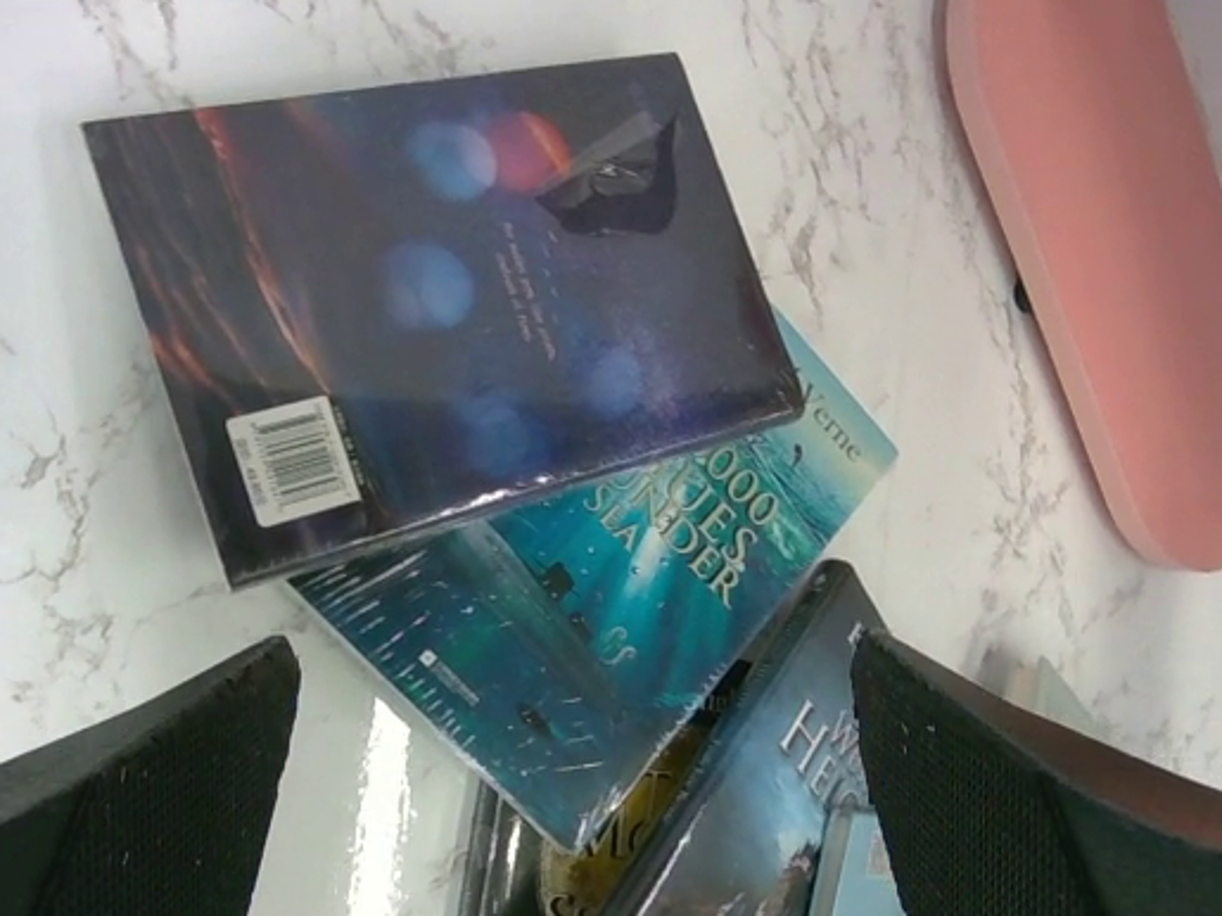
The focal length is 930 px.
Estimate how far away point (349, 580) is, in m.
0.30
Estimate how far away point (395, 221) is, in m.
0.31
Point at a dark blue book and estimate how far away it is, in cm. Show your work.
Position in the image: (447, 302)
Opposite edges: (387, 85), (517, 502)
Size in the image = sqrt((517 - 387)**2 + (502 - 85)**2) = 437 px
Actual size ~ 15.0 cm
Distance = focal length * actual size / size in the image = 930 * 15.0 / 437 = 31.9 cm
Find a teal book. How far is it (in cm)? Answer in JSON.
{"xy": [561, 630], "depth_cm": 33.0}
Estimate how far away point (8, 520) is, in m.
0.29
